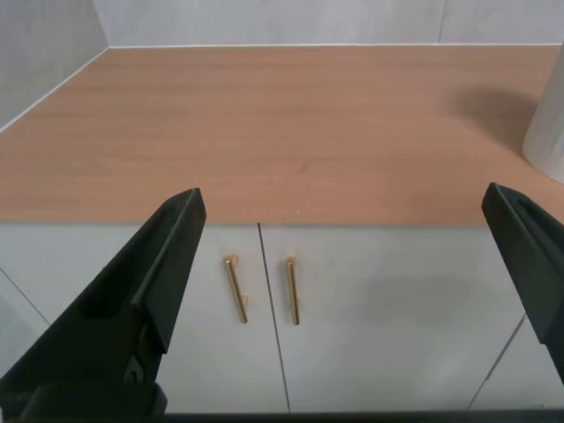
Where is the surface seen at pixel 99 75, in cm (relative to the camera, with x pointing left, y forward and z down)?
(37.3, 82.5, -27.8)

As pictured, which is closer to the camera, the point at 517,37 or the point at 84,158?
the point at 84,158

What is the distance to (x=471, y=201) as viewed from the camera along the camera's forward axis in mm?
446

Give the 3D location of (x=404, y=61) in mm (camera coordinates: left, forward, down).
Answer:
(-260, 802, -319)

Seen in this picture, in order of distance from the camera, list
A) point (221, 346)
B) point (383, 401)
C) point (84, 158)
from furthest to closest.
point (383, 401) > point (221, 346) > point (84, 158)

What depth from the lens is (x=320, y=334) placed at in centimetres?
66.6

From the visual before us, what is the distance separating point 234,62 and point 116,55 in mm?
284

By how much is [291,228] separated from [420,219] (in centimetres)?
15.3

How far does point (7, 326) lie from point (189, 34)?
2.282 ft

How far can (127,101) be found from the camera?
28.32 inches

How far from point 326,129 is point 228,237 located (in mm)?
232

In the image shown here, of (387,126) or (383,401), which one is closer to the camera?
(387,126)

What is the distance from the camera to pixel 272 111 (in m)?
0.653

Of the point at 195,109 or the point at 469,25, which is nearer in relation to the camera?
the point at 195,109

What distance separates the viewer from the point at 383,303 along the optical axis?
1.907 feet

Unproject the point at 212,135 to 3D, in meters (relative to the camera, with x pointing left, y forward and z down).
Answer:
(0.107, 0.602, -0.116)

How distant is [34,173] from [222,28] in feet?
1.785

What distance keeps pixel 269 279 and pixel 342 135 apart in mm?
239

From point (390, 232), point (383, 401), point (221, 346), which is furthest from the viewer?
point (383, 401)

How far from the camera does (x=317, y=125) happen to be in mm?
608

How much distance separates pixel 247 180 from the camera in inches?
20.02

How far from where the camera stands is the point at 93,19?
0.876 meters

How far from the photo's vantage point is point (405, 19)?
0.842 metres
